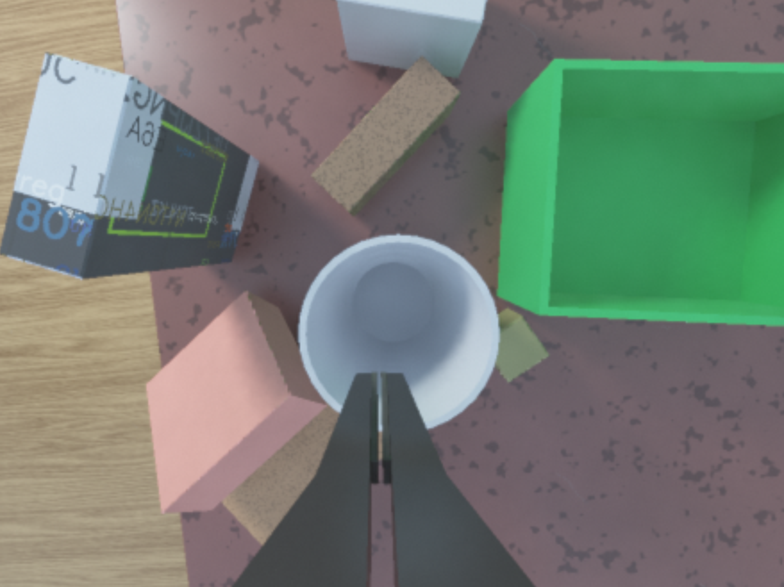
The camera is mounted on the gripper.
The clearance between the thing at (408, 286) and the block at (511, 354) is 0.9 inches.
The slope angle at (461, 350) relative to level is 82°.
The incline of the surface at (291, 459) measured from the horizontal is 0°.
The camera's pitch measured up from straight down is 7°.
